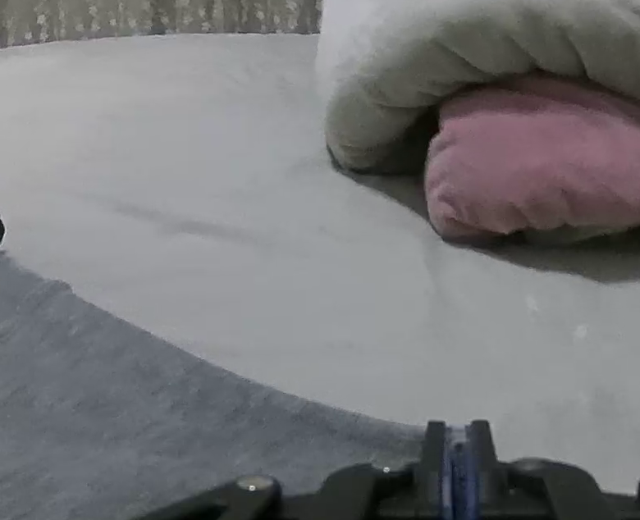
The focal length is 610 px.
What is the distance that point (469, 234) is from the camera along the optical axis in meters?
0.31

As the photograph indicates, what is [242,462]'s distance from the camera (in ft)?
0.51

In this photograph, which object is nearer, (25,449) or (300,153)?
(25,449)

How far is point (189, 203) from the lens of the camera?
37.0 centimetres

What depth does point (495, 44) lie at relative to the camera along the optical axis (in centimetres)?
29.4

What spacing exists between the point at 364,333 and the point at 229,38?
1.03 metres

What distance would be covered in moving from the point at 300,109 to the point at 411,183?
9.11 inches

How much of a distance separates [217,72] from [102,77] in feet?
0.55

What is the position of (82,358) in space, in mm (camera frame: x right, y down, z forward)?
(-85, 33, 202)

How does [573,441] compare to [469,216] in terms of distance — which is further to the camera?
[469,216]

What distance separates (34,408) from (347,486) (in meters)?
0.14

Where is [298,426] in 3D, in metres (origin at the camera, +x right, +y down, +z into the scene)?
(-0.007, 0.045, 0.163)

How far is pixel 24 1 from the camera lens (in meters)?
2.09

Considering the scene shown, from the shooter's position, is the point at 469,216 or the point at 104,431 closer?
the point at 104,431

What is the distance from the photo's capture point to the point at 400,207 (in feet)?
1.19

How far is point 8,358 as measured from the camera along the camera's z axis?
212mm

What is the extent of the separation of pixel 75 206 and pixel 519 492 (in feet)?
1.13

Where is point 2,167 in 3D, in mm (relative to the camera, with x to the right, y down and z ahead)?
(-265, -76, 450)

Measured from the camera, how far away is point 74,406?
178mm

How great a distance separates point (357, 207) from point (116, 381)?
0.682 ft

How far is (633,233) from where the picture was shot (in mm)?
302

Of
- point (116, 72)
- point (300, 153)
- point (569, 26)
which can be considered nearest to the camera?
point (569, 26)

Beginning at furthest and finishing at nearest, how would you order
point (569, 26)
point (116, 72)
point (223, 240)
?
point (116, 72)
point (223, 240)
point (569, 26)
